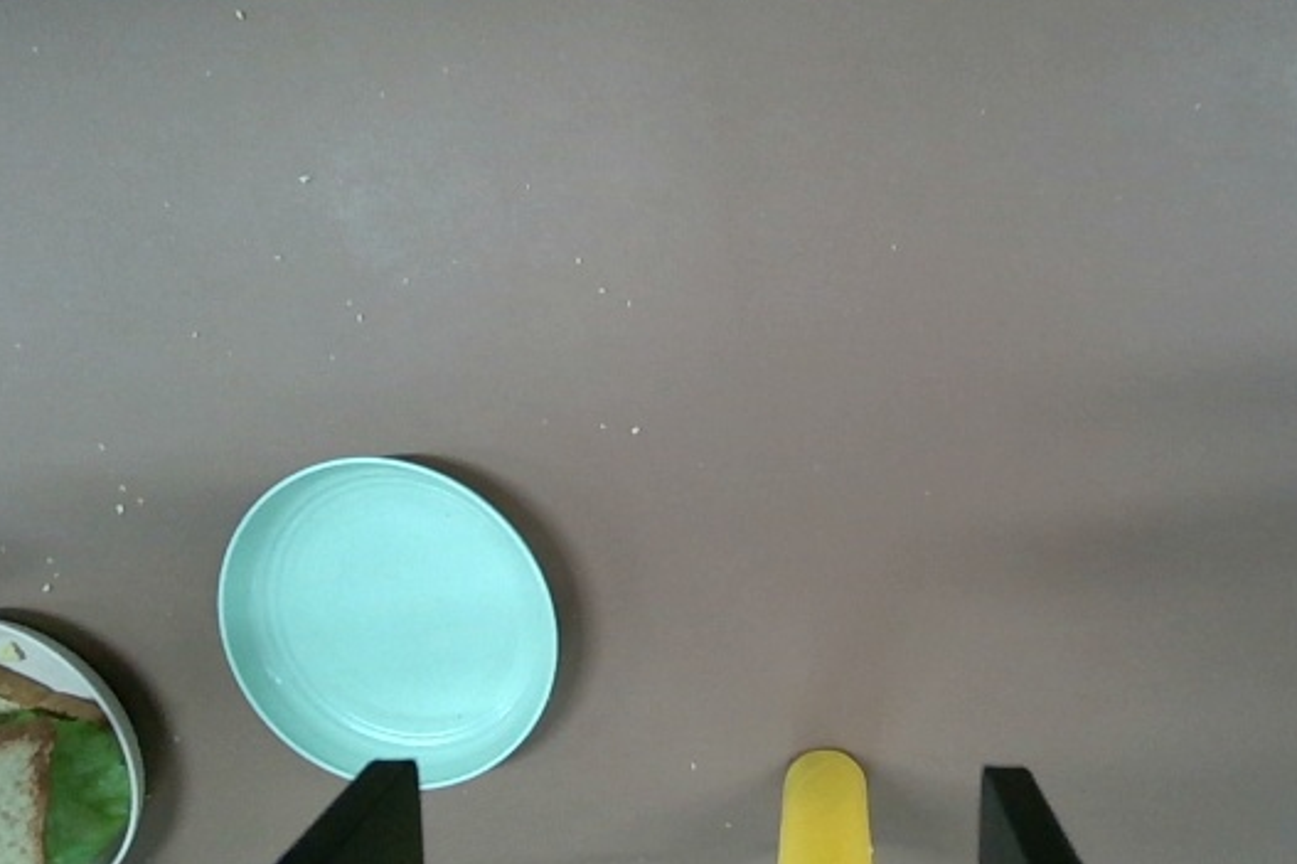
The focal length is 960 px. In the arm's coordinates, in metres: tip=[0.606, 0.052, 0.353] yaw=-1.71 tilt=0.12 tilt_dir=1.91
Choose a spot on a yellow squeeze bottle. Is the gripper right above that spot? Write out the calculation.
Yellow squeeze bottle: pixel (823, 855)
Going straight down, the gripper lands at: (819, 437)
Offset right in the picture ≈ 0.006 m
Offset up in the picture ≈ -0.184 m
Picture right, in the arm's axes = (cos(yaw), sin(yaw)) = (cos(-1.71), sin(-1.71)) = (-0.139, -0.990)
Picture up, in the arm's axes = (-sin(yaw), cos(yaw)) = (0.990, -0.139)
Move = offset right × picture right + offset up × picture up = 0.006 × (-0.139, -0.990) + (-0.184) × (0.990, -0.139) = (-0.183, 0.020) m
New position = tip + move = (0.606, 0.052) + (-0.183, 0.020) = (0.423, 0.072) m
Distance to move = √((-0.183)² + 0.020²) = 0.184 m
Lined up (within 0.02 m)? 0.184 ≥ 0.02, so no
